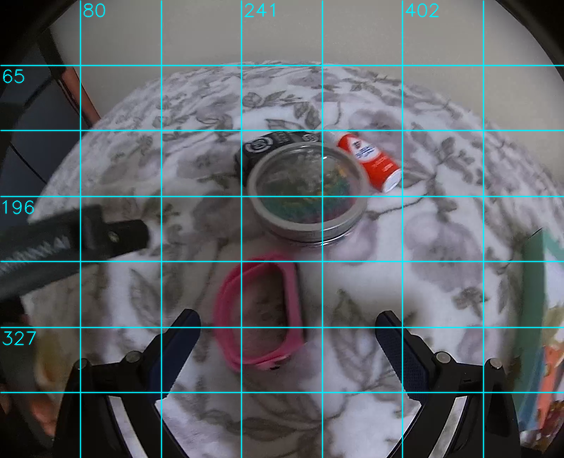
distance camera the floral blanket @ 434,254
It's roughly 12.1 cm from the lens.
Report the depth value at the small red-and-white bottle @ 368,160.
Maybe 13.7 cm.
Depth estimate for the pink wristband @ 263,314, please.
Its depth is about 12.0 cm.
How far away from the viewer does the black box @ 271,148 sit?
13.9 cm, roughly.
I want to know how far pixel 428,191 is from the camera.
It's about 14.1 cm away.
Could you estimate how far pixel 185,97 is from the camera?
27.0 cm.
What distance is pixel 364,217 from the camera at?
Pixel 364,217 sits about 13.8 cm away.
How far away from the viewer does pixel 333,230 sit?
10.5 cm from the camera.
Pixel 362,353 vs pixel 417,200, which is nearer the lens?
Pretty sure it's pixel 362,353.
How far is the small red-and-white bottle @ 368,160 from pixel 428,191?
5.7 cm
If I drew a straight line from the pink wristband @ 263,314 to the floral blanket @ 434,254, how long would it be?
roughly 11.7 cm
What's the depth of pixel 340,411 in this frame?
Somewhere near 9.2 cm.
